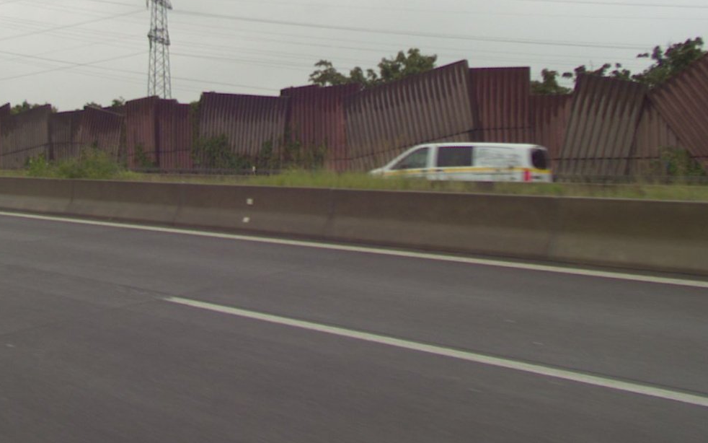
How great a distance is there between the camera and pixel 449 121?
1319 inches

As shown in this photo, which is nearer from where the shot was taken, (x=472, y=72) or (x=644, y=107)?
(x=644, y=107)

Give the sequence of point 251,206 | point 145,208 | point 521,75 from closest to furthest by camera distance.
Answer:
point 251,206
point 145,208
point 521,75

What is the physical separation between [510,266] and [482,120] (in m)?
24.2

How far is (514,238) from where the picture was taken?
10.2 metres

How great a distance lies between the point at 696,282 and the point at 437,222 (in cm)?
334

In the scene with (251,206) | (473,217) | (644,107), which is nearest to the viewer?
(473,217)

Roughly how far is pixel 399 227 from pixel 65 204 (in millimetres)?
8460

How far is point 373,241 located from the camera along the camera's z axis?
36.7 feet

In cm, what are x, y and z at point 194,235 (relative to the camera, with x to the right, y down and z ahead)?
(-281, 25, 1255)

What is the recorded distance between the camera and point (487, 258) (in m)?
10.2

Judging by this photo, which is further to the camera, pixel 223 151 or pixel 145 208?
pixel 223 151

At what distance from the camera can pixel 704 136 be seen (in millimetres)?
28380

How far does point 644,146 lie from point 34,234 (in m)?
24.2

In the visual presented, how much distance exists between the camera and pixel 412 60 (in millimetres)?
40500

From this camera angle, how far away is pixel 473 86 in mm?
32917

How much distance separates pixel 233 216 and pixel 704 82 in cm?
2188

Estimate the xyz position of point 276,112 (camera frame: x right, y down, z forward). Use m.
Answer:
(-4.22, -5.76, 38.86)

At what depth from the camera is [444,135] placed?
111ft

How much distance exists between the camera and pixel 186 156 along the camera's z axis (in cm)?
4310

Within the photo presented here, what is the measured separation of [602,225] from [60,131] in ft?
157

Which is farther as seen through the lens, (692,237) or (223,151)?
(223,151)

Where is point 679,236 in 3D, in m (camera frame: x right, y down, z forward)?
(3.77, 0.13, 9.30)
